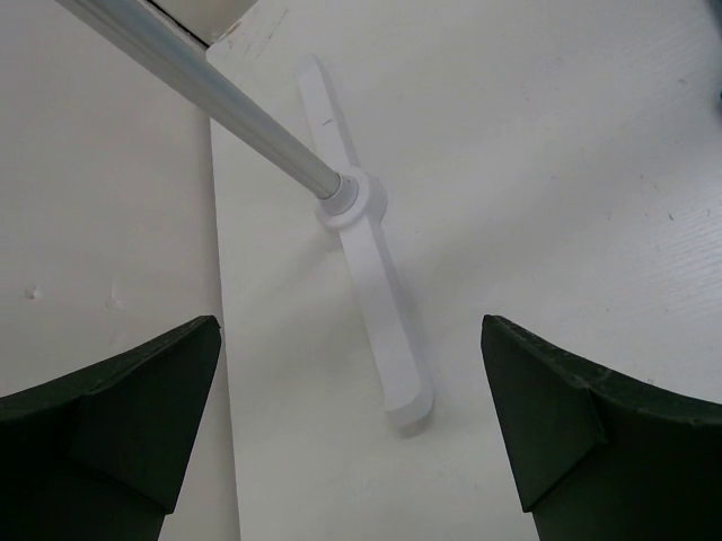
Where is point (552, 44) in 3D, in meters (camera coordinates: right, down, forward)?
(0.138, -0.170, 0.320)

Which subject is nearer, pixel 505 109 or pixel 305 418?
pixel 505 109

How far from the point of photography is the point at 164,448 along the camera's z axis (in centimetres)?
11.1

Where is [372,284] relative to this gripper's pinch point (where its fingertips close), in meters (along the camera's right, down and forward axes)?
(0.012, -0.010, 0.183)

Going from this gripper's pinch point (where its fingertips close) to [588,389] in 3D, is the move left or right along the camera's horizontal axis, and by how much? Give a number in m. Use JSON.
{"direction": "right", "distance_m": 0.048}

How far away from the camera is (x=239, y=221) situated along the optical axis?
473mm

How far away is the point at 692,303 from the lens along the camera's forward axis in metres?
0.234

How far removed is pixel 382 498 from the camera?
0.302 meters

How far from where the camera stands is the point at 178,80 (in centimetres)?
23.0

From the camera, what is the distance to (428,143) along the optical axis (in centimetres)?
36.0

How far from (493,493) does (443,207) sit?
19.7cm

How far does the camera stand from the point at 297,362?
37.7 centimetres

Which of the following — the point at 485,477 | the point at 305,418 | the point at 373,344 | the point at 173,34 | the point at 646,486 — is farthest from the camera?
the point at 305,418

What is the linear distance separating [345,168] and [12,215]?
25.8 centimetres

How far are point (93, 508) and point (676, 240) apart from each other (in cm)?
28.6

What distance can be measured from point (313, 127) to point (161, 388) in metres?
0.352

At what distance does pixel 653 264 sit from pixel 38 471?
0.284m

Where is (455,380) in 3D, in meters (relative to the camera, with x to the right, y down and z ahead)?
(0.061, 0.070, 0.296)

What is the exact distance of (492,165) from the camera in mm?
323

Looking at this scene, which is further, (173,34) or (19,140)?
(19,140)

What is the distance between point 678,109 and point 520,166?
0.095 metres

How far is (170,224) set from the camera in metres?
0.460

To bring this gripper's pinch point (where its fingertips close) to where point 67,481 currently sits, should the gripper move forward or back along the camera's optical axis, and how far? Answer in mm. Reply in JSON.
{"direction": "back", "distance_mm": 74}

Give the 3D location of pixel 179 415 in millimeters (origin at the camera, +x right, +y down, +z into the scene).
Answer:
(-50, 38, 120)

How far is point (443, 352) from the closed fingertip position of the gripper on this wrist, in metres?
0.171

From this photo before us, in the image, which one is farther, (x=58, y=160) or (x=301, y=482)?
(x=58, y=160)

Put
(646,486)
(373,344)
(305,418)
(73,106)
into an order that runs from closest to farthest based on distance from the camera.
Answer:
(646,486) → (373,344) → (305,418) → (73,106)
